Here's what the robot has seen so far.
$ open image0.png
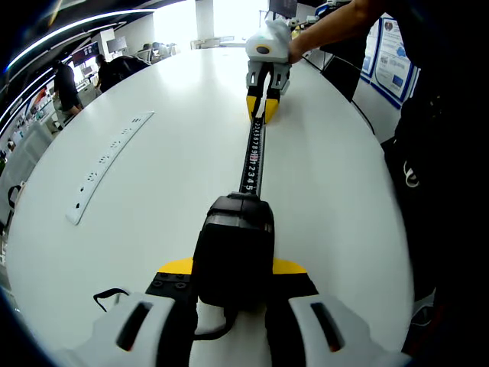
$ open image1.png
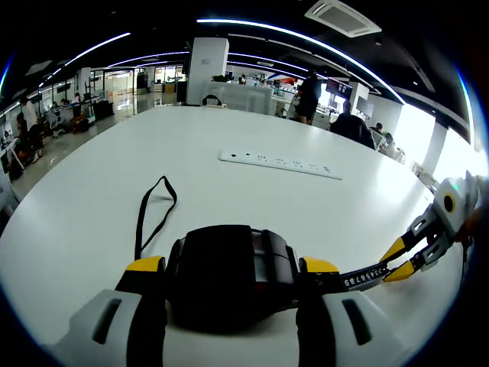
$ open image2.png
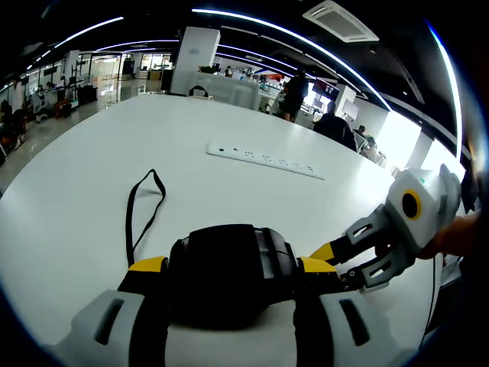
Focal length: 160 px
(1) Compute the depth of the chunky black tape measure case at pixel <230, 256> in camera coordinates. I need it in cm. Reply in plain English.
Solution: Estimated at 7.1 cm.
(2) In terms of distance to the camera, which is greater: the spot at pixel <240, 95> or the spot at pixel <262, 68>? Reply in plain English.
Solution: The spot at pixel <262, 68> is deeper.
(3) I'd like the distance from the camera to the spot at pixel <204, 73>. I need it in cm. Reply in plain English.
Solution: 76.8 cm from the camera.
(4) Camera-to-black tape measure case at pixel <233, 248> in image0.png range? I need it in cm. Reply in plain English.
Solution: The black tape measure case at pixel <233, 248> in image0.png sits about 7.8 cm away.
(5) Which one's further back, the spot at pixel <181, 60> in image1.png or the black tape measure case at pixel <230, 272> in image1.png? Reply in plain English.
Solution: The spot at pixel <181, 60> in image1.png is the more distant one.
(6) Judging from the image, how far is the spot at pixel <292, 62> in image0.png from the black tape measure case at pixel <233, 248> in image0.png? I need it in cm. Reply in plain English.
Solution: I'd say 35.1 cm.
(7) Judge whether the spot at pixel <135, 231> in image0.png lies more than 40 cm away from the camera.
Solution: no
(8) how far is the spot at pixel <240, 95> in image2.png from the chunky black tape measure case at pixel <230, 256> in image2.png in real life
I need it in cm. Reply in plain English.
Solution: My estimate is 95.9 cm.
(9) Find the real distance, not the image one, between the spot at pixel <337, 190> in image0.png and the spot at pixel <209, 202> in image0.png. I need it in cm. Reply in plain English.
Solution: ~17.8 cm
